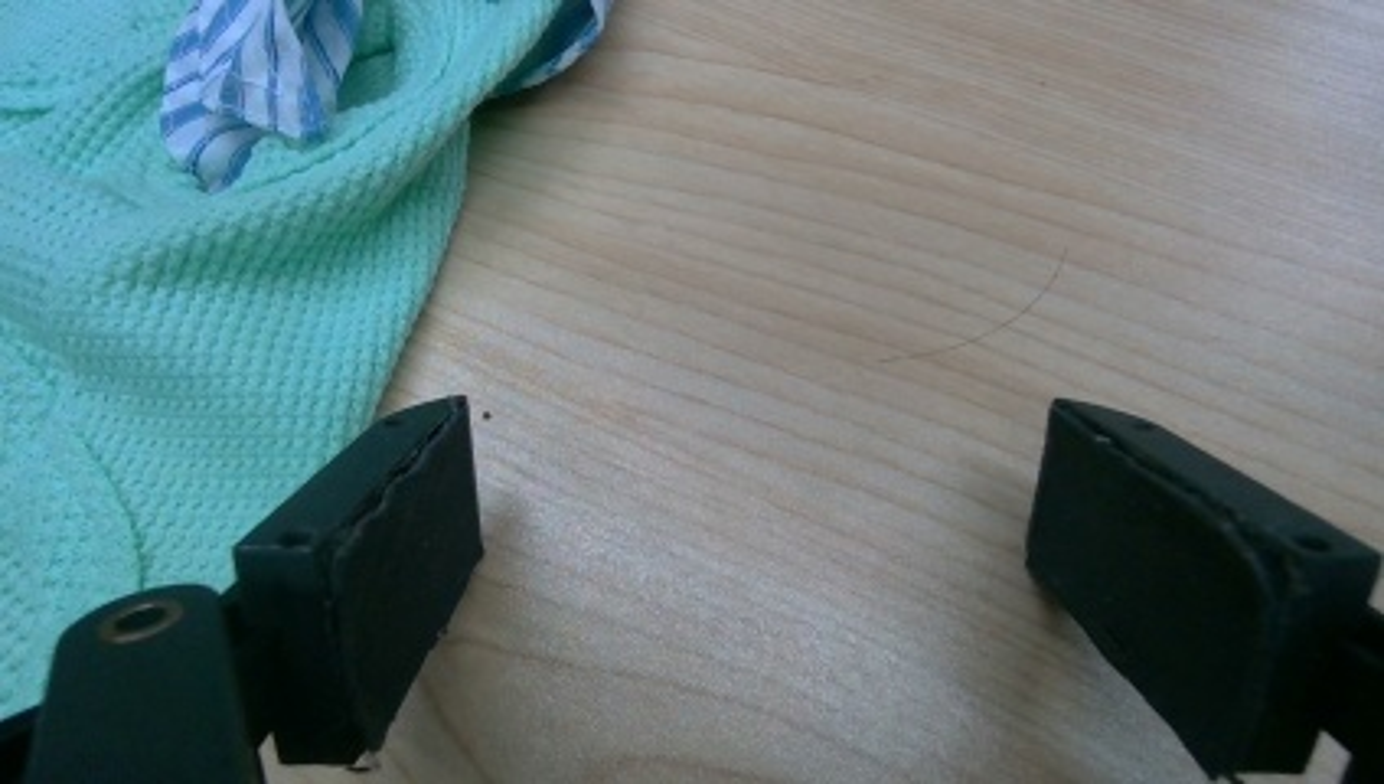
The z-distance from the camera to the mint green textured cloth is 4.3 inches.
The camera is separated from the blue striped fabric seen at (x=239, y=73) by 4.9 inches.
